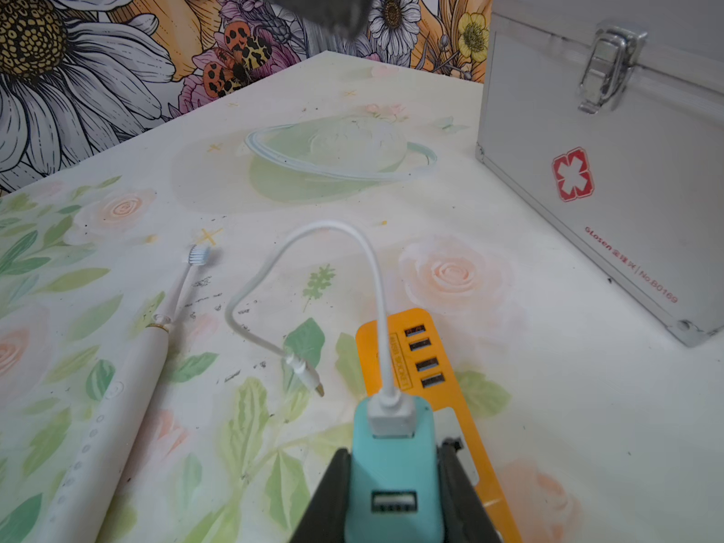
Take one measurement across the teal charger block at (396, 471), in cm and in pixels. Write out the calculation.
Physical span ≈ 2.1 cm
Edge pixels: (350, 471), (437, 471)
Apparent span = 437 - 350 = 87 px
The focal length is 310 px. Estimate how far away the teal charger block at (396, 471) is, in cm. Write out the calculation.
Depth = focal length * physical span / apparent span = 310 * 2.1 / 87 = 7.5 cm
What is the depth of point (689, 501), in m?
0.151
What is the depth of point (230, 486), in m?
0.173
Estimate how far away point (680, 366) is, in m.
0.188
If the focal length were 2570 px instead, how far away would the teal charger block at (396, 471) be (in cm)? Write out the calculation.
Depth = focal length * physical span / apparent span = 2570 * 2.1 / 87 = 62.0 cm
